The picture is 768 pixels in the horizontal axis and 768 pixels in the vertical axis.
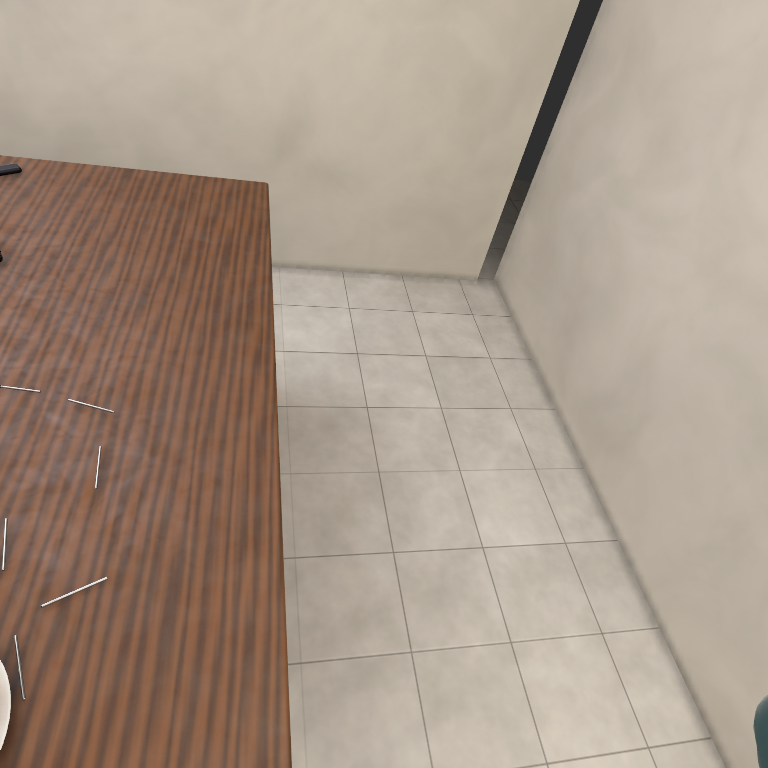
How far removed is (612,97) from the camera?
6.724 ft

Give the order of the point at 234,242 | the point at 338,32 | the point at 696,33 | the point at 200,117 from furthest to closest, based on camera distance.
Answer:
the point at 200,117, the point at 338,32, the point at 696,33, the point at 234,242

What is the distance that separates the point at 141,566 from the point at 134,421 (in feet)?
0.911

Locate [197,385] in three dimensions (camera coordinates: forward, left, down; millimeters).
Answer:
(1090, 354, 3)

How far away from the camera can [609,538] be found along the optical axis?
1975 millimetres

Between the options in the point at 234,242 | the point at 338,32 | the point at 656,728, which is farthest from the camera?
the point at 338,32

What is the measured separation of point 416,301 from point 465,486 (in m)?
1.044

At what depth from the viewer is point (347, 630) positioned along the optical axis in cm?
158.8

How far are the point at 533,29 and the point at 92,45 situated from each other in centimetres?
156.6

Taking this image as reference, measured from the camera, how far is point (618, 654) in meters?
1.689

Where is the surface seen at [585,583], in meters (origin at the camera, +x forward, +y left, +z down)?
(1.834, -0.644, 0.638)

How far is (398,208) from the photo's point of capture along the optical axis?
8.469ft

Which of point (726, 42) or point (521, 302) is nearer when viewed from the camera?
point (726, 42)

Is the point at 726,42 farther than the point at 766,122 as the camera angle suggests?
Yes

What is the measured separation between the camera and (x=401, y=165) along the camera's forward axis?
2.436 m

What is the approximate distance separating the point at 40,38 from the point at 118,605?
2001mm

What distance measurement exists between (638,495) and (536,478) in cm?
35.5

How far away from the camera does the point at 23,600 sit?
769mm

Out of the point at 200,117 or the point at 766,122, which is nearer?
the point at 766,122

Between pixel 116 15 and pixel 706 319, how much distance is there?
2094mm

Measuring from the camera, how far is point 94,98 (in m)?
2.070

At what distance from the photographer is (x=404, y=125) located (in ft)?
7.595

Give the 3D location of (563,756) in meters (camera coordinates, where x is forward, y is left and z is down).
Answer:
(1.469, -0.460, 0.954)
